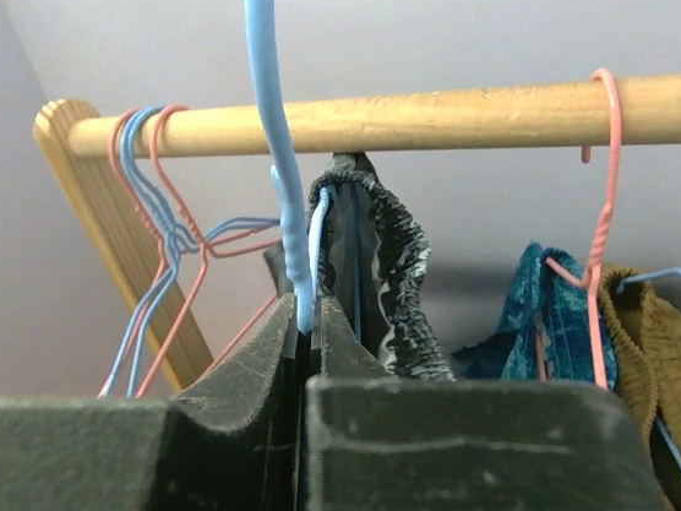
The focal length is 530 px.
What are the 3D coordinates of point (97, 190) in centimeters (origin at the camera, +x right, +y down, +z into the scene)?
(-17.5, -4.7, 37.7)

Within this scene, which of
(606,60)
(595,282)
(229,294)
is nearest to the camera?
(595,282)

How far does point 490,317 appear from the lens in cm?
55.9

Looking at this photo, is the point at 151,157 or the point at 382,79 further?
the point at 382,79

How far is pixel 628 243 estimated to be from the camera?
1.500ft

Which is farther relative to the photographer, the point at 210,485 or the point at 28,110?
the point at 28,110

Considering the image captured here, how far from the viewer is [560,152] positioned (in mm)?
444

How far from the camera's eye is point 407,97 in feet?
0.838

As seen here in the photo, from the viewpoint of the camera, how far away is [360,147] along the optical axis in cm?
27.0

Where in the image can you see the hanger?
(266,102)

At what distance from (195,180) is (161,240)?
255 millimetres

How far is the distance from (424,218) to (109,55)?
1.241 feet

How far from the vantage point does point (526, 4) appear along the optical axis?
39.9 cm

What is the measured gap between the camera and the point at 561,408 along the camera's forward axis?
33mm

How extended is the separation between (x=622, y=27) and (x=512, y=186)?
0.489 feet

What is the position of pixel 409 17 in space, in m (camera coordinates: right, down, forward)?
(0.057, -0.197, 0.436)

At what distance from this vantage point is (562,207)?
468 millimetres

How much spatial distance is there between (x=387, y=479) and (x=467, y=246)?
0.510 m
